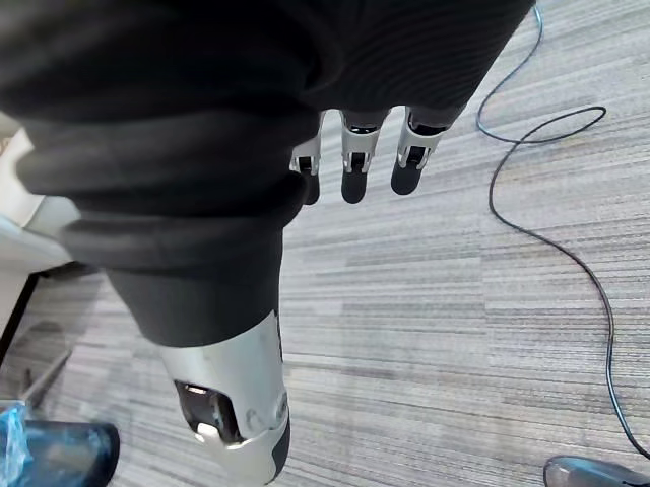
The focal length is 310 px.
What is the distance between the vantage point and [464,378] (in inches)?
20.94

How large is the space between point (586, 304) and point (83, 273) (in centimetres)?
185.6

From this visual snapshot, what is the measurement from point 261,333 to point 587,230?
26.31 inches

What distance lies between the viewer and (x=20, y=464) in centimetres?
69.5

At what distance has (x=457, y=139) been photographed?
2.417 ft

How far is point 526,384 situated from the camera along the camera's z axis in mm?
488

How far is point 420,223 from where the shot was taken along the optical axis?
694mm

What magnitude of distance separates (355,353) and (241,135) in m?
0.651

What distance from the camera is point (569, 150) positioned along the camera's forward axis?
23.61 inches

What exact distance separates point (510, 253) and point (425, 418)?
0.342m

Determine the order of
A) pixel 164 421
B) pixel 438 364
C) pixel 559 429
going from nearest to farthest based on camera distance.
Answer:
pixel 559 429 → pixel 438 364 → pixel 164 421

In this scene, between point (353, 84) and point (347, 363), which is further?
point (347, 363)

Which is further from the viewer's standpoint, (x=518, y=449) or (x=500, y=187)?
(x=500, y=187)

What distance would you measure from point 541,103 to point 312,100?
836 mm

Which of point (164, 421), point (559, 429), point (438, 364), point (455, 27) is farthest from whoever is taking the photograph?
point (164, 421)

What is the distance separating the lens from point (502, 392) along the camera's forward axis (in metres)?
0.499

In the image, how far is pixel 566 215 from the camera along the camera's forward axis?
1.821ft

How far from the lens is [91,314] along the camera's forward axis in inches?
51.31

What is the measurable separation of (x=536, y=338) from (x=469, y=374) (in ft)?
0.406

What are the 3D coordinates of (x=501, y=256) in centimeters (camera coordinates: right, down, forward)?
(35.1, 0.4, 58.2)

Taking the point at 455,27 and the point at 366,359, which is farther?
the point at 366,359

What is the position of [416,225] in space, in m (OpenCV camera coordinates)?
(0.228, -0.066, 0.698)

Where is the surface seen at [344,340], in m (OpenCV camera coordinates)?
(0.062, 0.189, 0.672)
